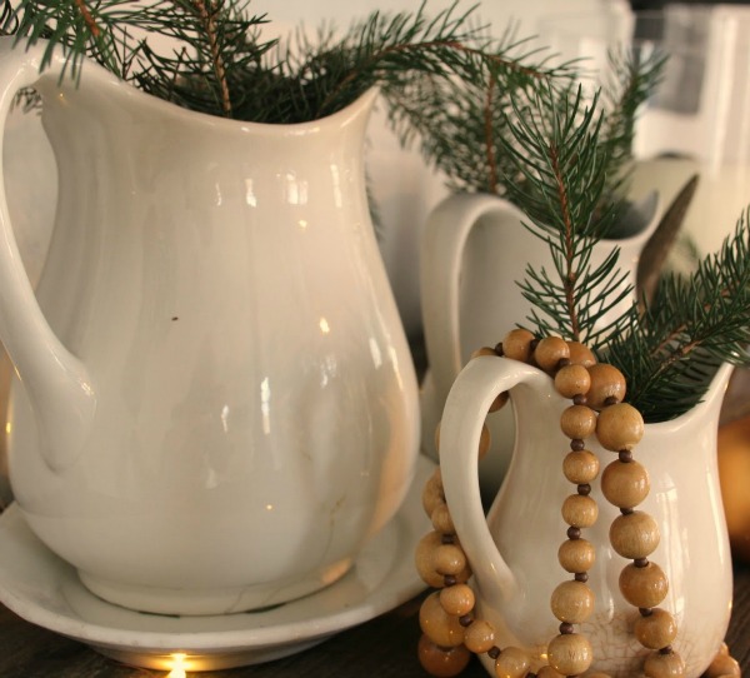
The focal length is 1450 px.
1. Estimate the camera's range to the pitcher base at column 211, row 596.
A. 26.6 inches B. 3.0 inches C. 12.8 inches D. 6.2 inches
A
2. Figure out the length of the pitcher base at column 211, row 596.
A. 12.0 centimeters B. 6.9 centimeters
A
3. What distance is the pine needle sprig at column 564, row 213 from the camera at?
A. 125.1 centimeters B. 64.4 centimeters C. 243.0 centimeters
B
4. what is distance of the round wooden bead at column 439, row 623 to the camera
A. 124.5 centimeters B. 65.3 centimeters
B
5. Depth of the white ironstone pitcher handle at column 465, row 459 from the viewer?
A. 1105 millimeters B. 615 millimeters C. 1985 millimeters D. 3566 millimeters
B
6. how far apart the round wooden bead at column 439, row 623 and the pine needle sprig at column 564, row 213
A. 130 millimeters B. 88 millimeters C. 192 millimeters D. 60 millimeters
C
